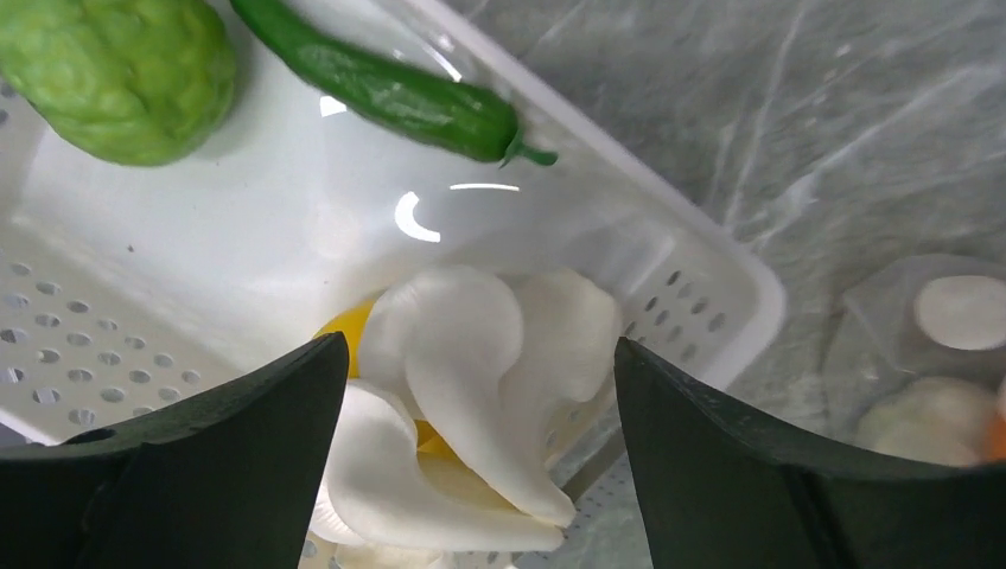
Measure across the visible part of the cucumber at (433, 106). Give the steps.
True span: about 13.2 cm
Endpoints: (250, 29), (557, 159)
Span in pixels = sqrt((557 - 250)^2 + (159 - 29)^2) = 333 px
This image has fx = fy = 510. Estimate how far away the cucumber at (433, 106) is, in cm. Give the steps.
Depth = focal length * true span / span in pixels = 510 * 13.2 / 333 = 20.2 cm
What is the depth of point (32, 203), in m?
0.244
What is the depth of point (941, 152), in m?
0.224
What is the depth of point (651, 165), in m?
0.231
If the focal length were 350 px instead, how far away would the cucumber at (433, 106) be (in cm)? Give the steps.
Depth = focal length * true span / span in pixels = 350 * 13.2 / 333 = 13.9 cm
